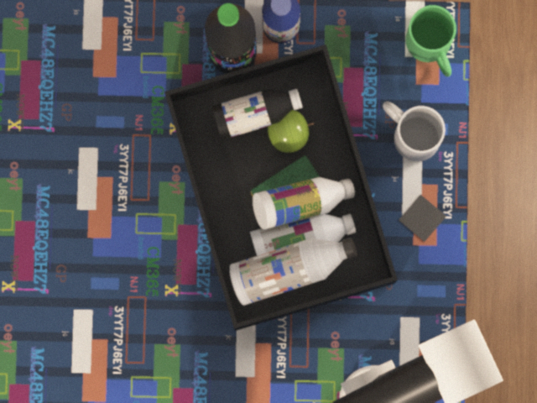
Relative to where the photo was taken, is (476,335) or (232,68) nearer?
(476,335)

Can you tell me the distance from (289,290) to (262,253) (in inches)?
3.04

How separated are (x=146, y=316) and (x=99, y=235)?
0.146m

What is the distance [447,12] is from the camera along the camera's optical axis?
3284 millimetres

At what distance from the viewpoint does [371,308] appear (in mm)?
3330

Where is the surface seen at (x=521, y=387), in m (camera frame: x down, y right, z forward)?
(0.356, 0.485, 4.099)

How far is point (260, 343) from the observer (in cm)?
332.5

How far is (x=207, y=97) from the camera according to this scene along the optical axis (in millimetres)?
3365

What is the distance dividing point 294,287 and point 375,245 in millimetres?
180

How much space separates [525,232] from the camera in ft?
13.553

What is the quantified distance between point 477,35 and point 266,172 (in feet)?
3.151

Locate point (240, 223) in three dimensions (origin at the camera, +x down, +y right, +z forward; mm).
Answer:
(35, -44, 3343)

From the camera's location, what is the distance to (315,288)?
3331 mm

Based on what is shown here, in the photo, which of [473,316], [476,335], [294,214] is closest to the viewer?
[476,335]

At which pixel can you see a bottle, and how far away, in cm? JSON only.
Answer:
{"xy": [299, 201], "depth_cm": 324.2}

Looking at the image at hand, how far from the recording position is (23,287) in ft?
10.947

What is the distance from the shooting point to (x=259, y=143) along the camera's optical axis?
335.6 centimetres

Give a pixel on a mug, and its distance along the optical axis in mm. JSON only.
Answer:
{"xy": [416, 131], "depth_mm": 3356}
